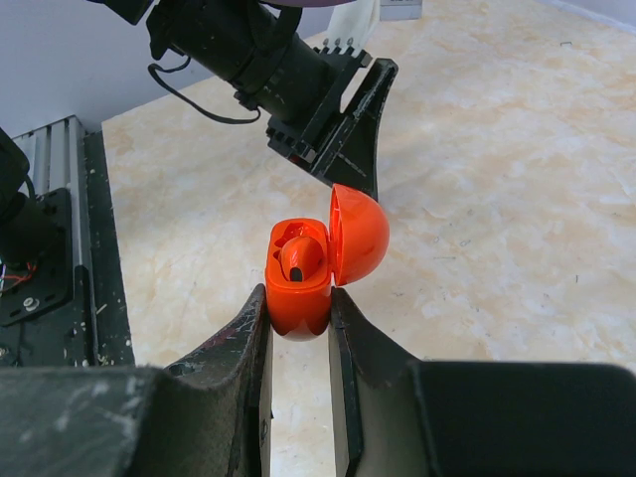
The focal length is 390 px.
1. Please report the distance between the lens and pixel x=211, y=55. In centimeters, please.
From the viewpoint of this photo, pixel x=211, y=55 is 24.8 cm away.
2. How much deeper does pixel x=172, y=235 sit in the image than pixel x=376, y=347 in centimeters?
Pixel x=172, y=235 is more remote from the camera than pixel x=376, y=347 by 34.2 cm.
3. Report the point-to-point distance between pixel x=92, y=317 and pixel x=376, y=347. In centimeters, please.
Taking depth into account, pixel x=92, y=317 and pixel x=376, y=347 are 39.1 cm apart.
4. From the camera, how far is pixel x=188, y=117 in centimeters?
From the viewpoint of this photo, pixel x=188, y=117 is 58.3 cm away.
